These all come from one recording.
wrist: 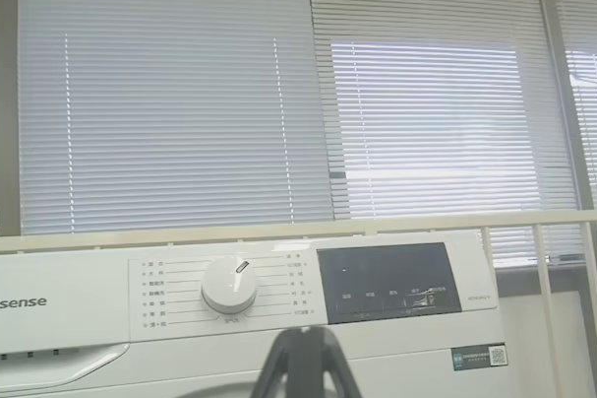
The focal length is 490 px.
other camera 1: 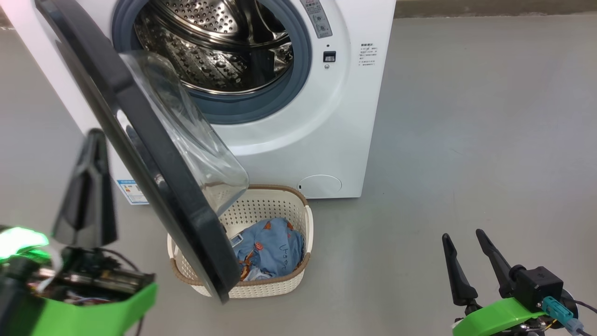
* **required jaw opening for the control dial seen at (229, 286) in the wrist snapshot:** 5.3 cm.
